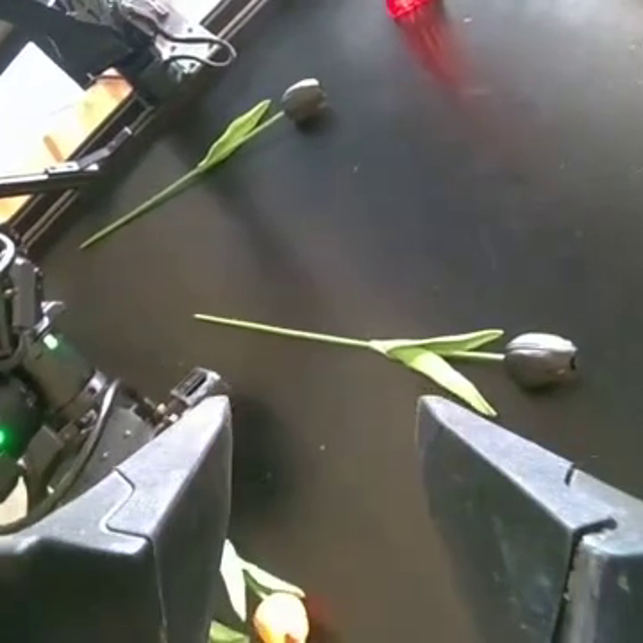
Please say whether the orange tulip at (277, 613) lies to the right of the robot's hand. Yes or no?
no

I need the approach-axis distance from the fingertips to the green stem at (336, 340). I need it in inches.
That'd be 14.2 inches.

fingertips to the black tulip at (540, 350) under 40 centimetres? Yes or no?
yes

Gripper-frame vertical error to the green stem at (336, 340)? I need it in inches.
In the gripper frame, the vertical correction needed to align with the green stem at (336, 340) is 5.2 inches down.

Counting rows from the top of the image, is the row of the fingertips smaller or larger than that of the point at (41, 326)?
The row number is larger for the fingertips.

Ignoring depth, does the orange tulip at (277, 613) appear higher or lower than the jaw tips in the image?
The orange tulip at (277, 613) is lower in the image.

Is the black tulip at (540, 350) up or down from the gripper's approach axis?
To aim directly at the black tulip at (540, 350), the end effector must shift, in its own frame, down.

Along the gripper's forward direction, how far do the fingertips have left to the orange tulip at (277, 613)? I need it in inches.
8.3 inches ahead.

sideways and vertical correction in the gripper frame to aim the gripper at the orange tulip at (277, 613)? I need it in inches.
Move 0.6 inches to the left and 10.9 inches down.

